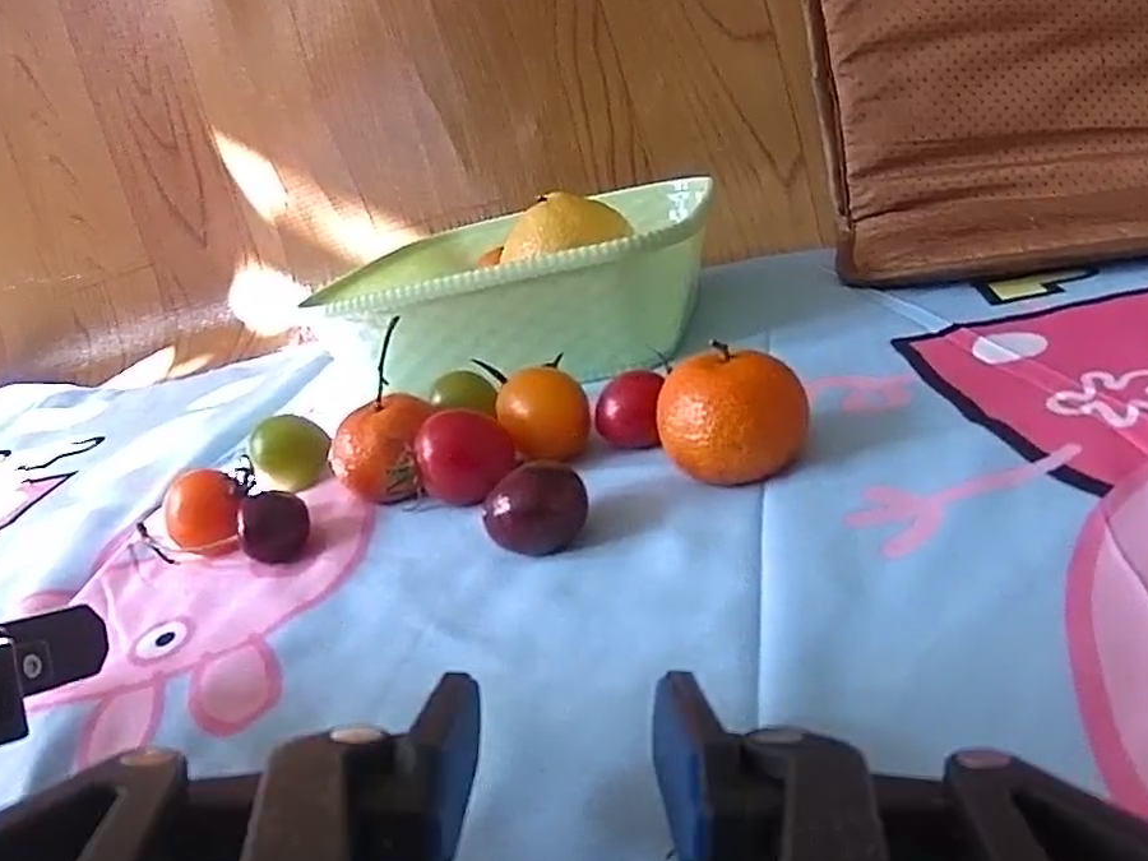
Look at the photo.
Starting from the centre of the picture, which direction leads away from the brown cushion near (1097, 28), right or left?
left
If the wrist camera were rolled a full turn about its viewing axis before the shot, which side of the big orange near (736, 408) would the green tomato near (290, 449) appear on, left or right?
left
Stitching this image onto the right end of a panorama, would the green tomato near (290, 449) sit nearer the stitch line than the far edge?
yes
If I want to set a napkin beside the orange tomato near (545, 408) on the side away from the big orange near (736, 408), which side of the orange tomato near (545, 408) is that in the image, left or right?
left
